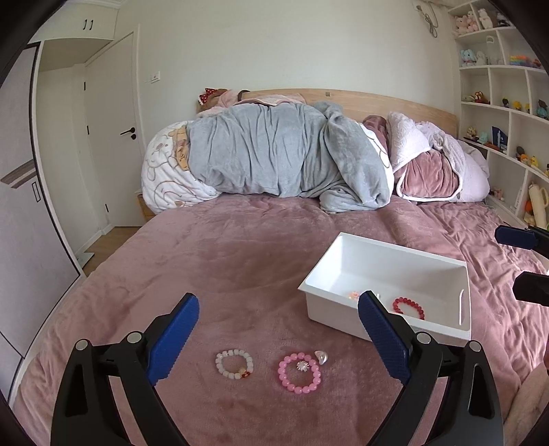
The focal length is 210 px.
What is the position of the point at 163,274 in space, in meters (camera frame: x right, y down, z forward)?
(-0.295, 0.098, 0.491)

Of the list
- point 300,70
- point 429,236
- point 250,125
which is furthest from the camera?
point 300,70

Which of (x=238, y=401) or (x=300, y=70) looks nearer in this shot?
(x=238, y=401)

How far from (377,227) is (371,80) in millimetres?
1129

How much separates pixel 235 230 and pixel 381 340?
63.9 centimetres

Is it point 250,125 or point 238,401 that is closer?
point 238,401

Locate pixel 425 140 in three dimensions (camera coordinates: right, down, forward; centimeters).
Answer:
(71.7, -46.4, 75.2)

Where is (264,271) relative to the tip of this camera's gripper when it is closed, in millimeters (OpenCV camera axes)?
(-30, 51, 394)

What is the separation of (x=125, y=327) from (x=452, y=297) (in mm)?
704

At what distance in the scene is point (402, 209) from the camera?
67.3 centimetres

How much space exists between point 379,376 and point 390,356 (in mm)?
278

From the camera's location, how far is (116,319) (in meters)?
0.344

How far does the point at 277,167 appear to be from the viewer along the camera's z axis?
0.831 m

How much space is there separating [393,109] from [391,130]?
522 millimetres

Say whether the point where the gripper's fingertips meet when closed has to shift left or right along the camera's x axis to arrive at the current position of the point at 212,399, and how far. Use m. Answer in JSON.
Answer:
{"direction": "left", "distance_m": 0.099}

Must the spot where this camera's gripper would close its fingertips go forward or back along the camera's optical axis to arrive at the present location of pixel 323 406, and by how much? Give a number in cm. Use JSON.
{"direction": "forward", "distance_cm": 10.1}

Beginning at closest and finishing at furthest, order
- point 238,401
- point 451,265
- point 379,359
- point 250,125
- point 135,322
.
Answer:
point 238,401 < point 379,359 < point 451,265 < point 135,322 < point 250,125

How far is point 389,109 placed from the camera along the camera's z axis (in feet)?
3.518

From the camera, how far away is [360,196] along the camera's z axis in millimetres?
696

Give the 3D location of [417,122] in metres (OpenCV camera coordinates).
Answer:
(0.796, -0.646, 0.869)

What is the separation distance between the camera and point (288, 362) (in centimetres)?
31.1

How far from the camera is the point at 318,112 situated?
2.671ft

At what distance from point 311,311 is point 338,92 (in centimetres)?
132.3

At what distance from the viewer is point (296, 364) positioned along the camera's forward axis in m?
0.305

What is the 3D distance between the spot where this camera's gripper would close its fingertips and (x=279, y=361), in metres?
0.254

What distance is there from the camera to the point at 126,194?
1.725 m

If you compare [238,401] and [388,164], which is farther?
[388,164]
